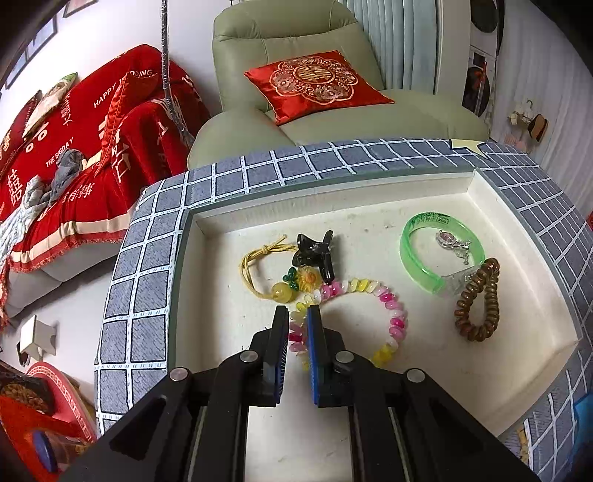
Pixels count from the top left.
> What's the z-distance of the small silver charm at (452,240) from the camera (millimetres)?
159 millimetres
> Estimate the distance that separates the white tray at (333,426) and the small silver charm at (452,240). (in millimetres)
164 millimetres
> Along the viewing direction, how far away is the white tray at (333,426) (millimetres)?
100 millimetres
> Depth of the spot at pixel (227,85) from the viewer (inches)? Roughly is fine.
29 inches
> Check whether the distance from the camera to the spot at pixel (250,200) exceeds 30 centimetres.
no
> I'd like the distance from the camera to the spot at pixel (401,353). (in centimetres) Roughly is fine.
12 centimetres
